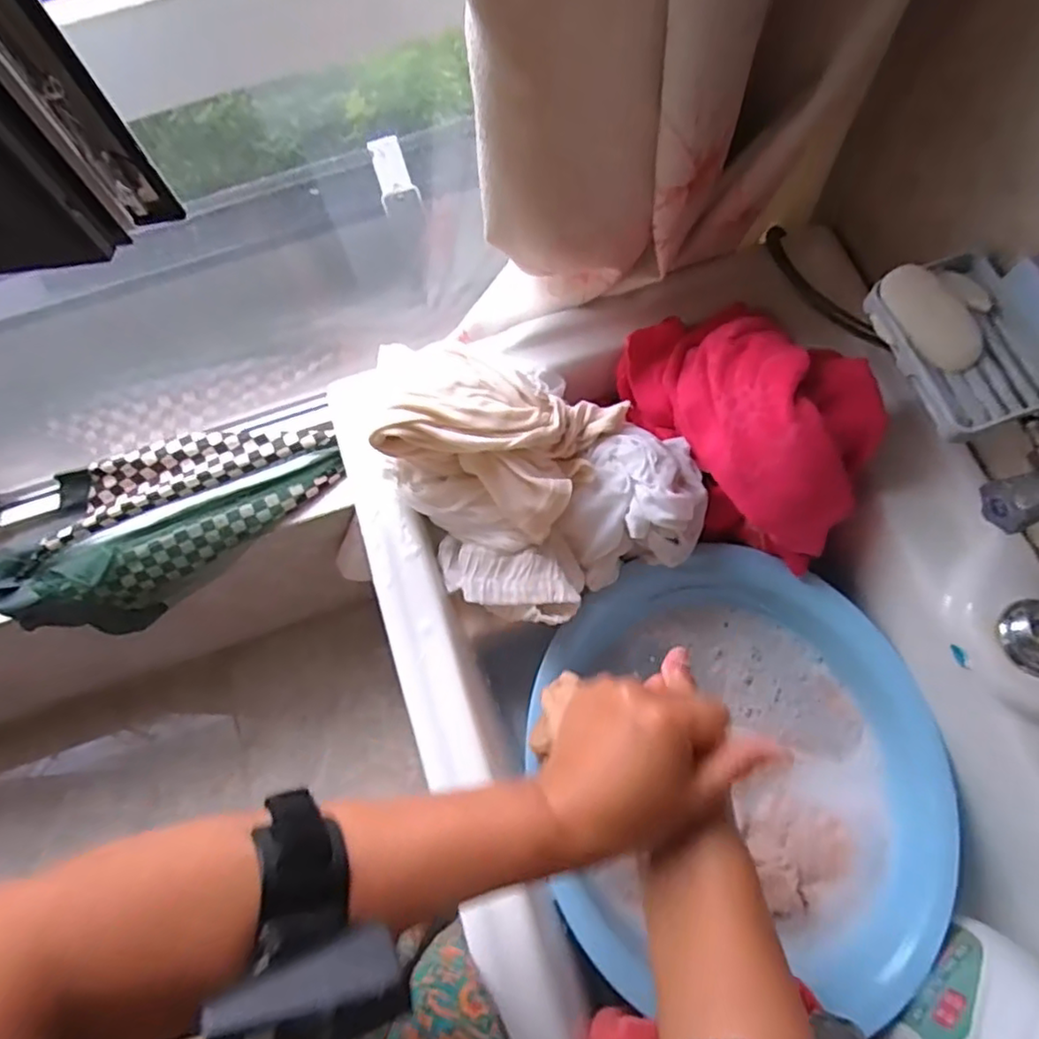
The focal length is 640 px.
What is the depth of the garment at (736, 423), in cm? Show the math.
Opposite edges: (622, 349), (875, 454)
Real size ≈ 23.3 cm
Apparent size = √((875 − 622)² + (454 − 349)²) = 274 px
Depth = focal length × real size / apparent size = 640 × 23.3 / 274 = 54.4 cm
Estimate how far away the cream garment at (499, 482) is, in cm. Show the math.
Opposite edges: (507, 363), (451, 593)
Real size ≈ 18.9 cm
Apparent size = √((507 − 451)² + (593 − 363)²) = 237 px
Depth = focal length × real size / apparent size = 640 × 18.9 / 237 = 51.0 cm
